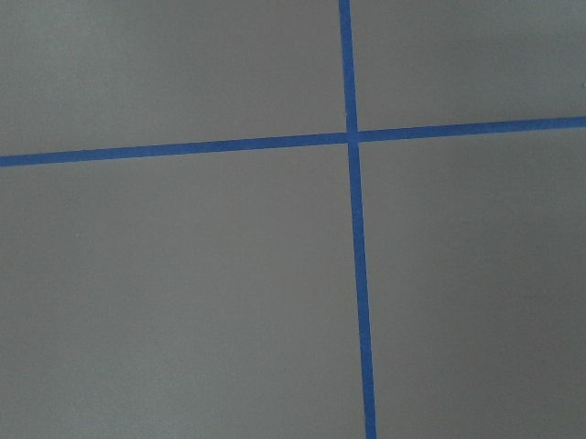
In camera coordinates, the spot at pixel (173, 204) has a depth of 39.0 cm.
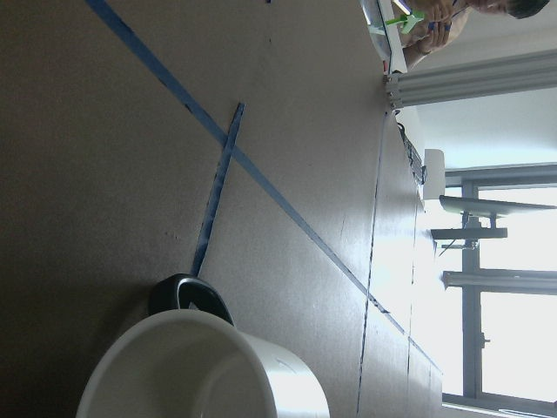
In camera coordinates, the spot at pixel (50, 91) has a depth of 17.1 cm.
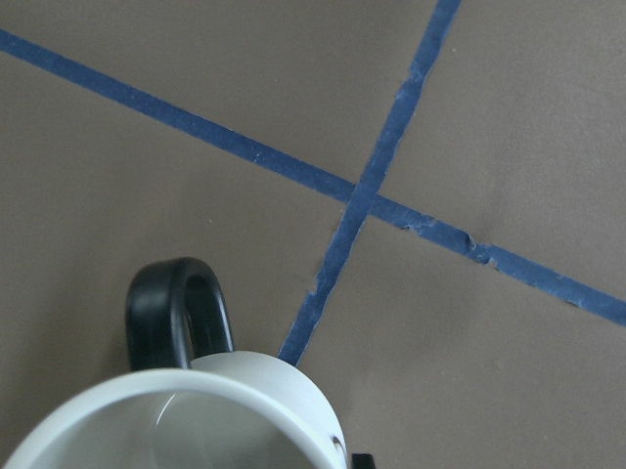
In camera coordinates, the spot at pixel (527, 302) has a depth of 19.2 cm.
